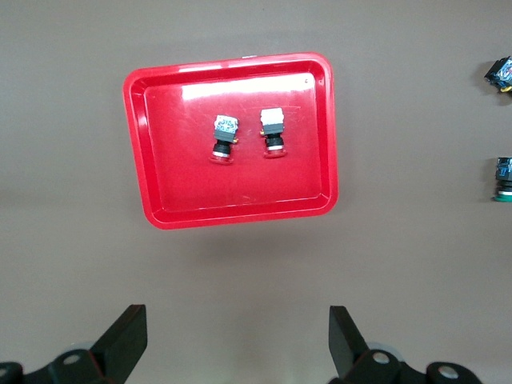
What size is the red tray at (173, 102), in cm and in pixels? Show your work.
Actual size ~ 32.7 cm
Opposite edges: (133, 150), (334, 131)
Size in pixels = sqrt((334 - 133)**2 + (150 - 131)**2) = 202 px
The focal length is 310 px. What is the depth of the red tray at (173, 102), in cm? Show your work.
Distance from the camera = focal length * actual size / size in pixels = 310 * 32.7 / 202 = 50.2 cm
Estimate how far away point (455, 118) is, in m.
0.53
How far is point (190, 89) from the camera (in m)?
0.51
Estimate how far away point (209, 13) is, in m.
0.49
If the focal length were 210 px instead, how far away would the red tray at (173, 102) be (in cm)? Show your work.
Distance from the camera = focal length * actual size / size in pixels = 210 * 32.7 / 202 = 34.0 cm
